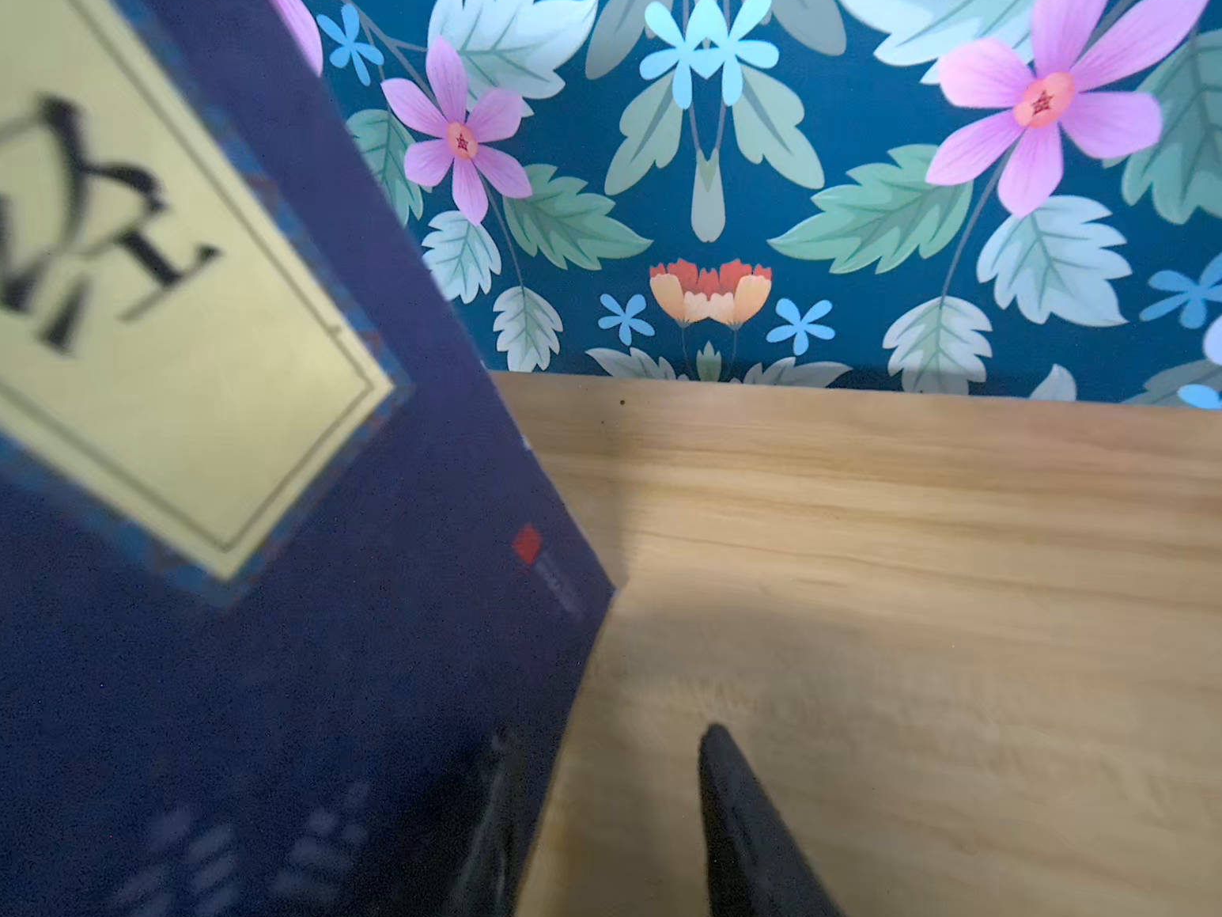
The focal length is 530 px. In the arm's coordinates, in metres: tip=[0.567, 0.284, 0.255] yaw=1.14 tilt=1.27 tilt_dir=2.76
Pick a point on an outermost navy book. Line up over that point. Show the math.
Outermost navy book: at (221, 605)
Where the gripper would land: (613, 789)
Gap right in the picture ≈ -0.027 m
Gap up in the picture ≈ -0.005 m, after correcting for the viewing angle (in raw pixels, the point is above the landing spot)
Picture right, in the arm's axes = (cos(yaw), sin(yaw)) = (cos(1.14), sin(1.14)) = (0.418, 0.909)
Picture up, in the arm's axes = (-sin(yaw), cos(yaw)) = (-0.909, 0.418)
Move = gap right × picture right + gap up × picture up = -0.027 × (0.418, 0.909) + (-0.005) × (-0.909, 0.418) = (-0.007, -0.027) m
Goal = tip + move = (0.567, 0.284) + (-0.007, -0.027) = (0.560, 0.257) m
Distance to move = √((-0.007)² + (-0.027)²) = 0.028 m
Lined up already (within 0.02 m)? 0.028 ≥ 0.02, so no
